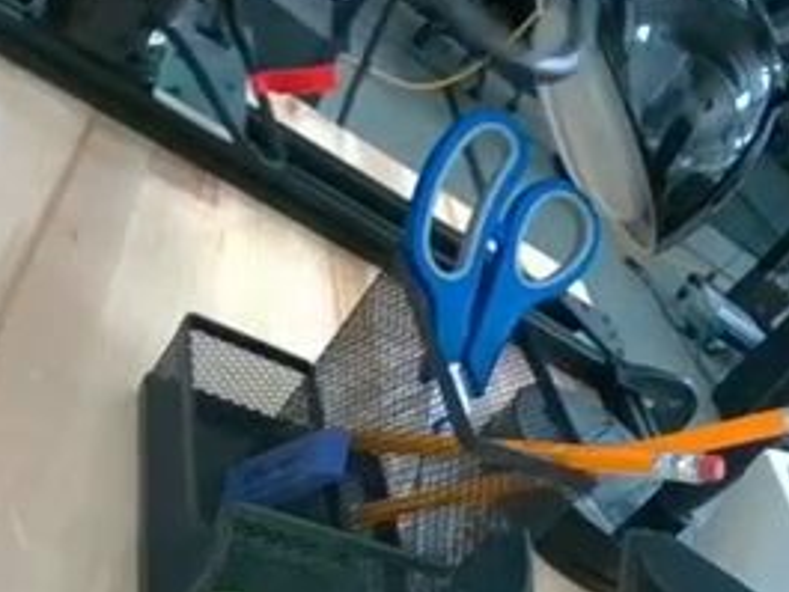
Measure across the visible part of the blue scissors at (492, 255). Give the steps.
Actual size ≈ 5.9 cm
Endpoints: (415, 190), (542, 298)
Size in pixels = sqrt((542 - 415)^2 + (298 - 190)^2) = 167 px
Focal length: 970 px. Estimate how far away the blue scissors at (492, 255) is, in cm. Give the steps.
Depth = focal length * actual size / size in pixels = 970 * 5.9 / 167 = 34.3 cm
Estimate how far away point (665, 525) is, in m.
0.476
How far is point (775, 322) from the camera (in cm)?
398.2
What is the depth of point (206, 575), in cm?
25.5
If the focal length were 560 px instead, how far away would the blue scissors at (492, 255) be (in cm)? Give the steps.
Depth = focal length * actual size / size in pixels = 560 * 5.9 / 167 = 19.8 cm
